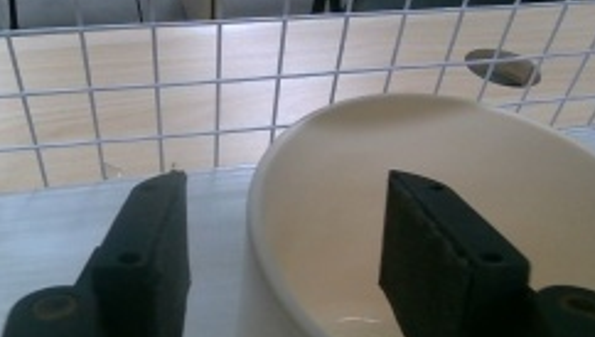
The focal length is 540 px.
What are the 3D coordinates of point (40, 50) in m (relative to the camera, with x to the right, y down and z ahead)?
(-0.167, -0.077, 0.331)

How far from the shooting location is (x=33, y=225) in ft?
0.671

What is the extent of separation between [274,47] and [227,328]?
22.4 cm

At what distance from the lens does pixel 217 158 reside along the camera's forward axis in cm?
24.5

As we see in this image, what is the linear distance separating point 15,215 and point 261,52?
19.8 cm

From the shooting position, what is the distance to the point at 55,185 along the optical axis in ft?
0.768

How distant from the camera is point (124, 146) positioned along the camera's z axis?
0.855 feet

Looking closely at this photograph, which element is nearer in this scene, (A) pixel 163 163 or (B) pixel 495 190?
(B) pixel 495 190

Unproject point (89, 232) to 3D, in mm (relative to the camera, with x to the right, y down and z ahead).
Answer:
(-84, 26, 206)

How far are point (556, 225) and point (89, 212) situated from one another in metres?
0.168

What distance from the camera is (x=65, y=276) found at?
18.8cm

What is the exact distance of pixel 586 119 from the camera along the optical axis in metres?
0.327

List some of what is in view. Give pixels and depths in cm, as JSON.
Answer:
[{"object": "cup", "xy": [512, 210], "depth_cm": 16.5}]

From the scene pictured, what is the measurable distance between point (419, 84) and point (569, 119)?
3.39 inches

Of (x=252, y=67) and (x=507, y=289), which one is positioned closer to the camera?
(x=507, y=289)

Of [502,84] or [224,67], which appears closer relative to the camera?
[224,67]

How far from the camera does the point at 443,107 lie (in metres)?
0.162

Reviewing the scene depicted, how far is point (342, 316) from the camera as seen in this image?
18.4 cm
